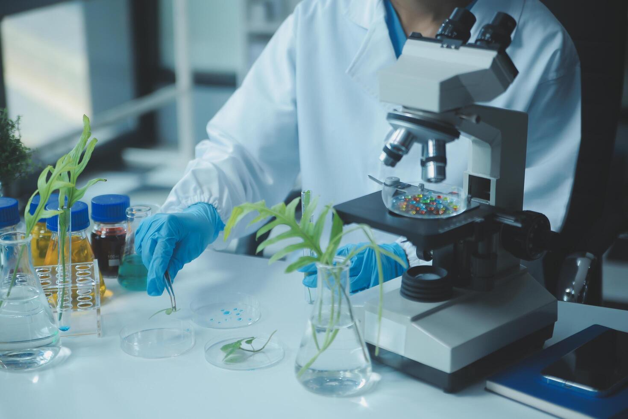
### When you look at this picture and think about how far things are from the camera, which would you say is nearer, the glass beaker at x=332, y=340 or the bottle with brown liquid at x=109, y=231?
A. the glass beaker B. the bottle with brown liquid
A.

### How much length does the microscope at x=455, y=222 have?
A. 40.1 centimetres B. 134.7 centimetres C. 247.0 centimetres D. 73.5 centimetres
A.

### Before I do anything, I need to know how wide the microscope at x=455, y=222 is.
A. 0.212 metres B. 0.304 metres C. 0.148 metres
A.

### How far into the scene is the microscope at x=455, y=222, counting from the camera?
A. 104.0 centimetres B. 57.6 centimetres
A.

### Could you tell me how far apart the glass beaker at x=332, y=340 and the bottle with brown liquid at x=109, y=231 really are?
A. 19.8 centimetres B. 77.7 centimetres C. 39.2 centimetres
C.

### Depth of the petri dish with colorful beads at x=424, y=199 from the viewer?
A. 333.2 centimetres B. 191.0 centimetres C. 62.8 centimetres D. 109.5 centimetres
D.

